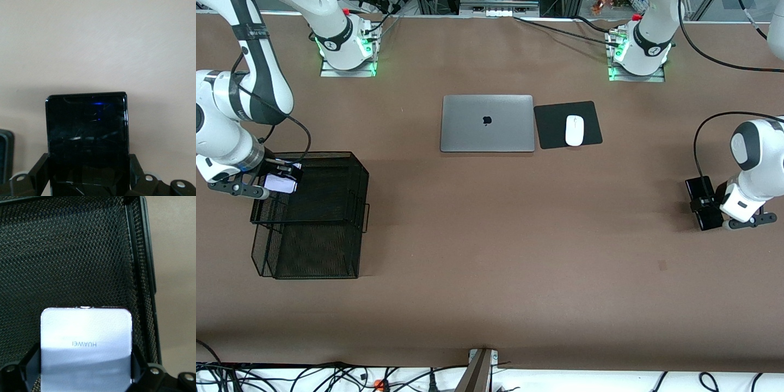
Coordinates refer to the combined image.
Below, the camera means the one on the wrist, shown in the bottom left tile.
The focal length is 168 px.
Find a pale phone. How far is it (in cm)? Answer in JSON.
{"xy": [86, 350], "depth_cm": 12.9}
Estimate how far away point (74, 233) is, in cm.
26.5
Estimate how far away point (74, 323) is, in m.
0.13
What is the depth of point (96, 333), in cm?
12.8
